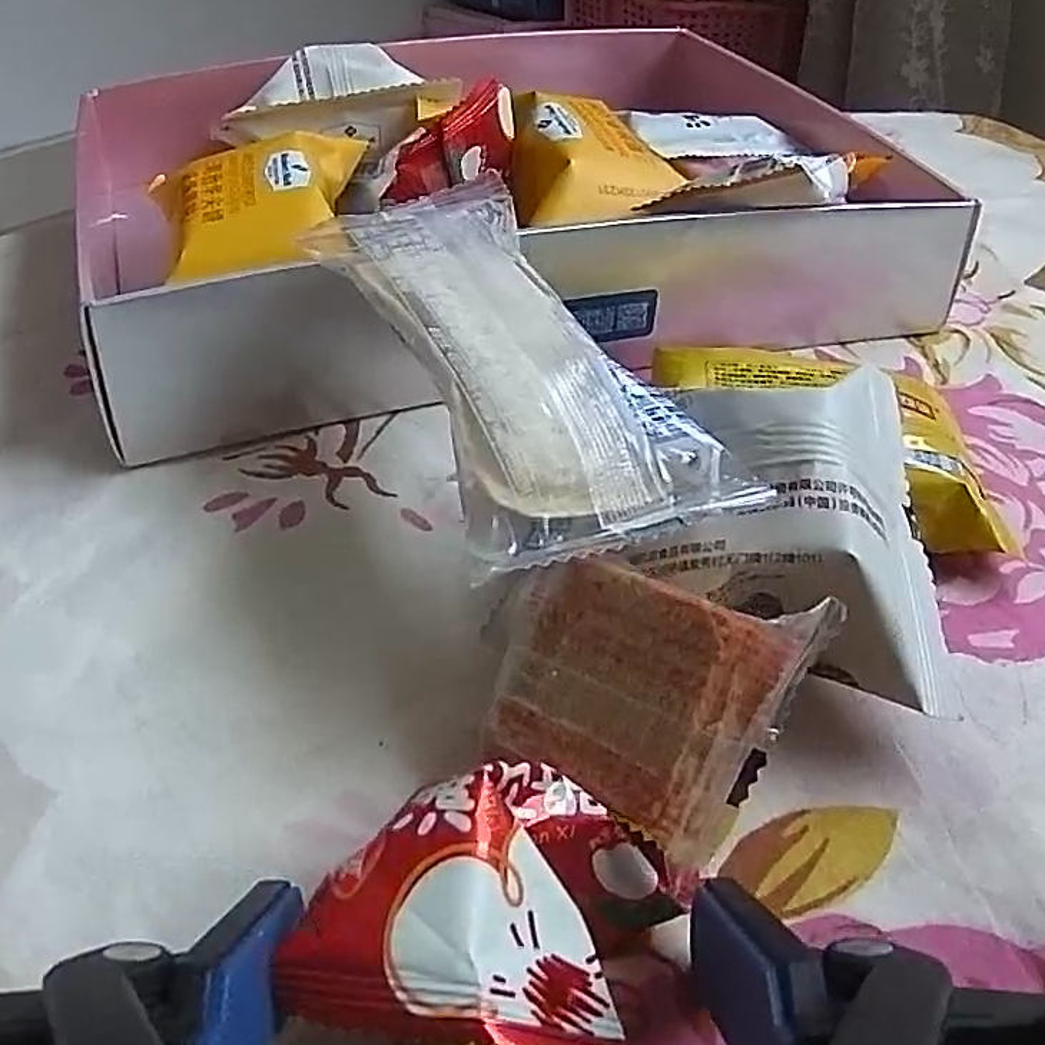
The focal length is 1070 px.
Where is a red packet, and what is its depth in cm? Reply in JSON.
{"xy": [444, 932], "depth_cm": 13.1}
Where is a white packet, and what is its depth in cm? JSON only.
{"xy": [571, 454], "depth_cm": 17.3}
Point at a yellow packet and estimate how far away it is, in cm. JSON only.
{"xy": [236, 208], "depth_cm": 26.3}
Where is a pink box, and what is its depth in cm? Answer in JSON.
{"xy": [276, 351], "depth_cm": 24.1}
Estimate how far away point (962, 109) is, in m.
0.882
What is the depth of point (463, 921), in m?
0.131
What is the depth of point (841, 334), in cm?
29.5
